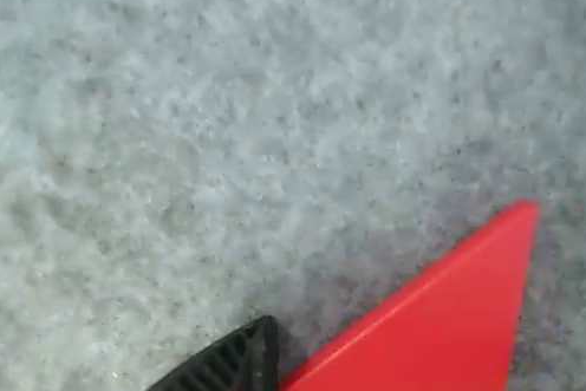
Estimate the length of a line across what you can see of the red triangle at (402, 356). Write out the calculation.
Real size ≈ 3.8 cm
Endpoints: (331, 342), (505, 376)
Apparent size = √((505 - 331)² + (376 - 342)²) = 177 px
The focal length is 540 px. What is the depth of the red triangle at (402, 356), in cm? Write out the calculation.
Depth = focal length · real size / apparent size = 540 · 3.8 / 177 = 11.6 cm
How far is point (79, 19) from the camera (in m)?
0.109
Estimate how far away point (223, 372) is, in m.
0.104
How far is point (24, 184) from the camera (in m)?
0.116
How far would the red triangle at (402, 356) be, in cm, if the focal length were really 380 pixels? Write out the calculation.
Depth = focal length · real size / apparent size = 380 · 3.8 / 177 = 8.2 cm
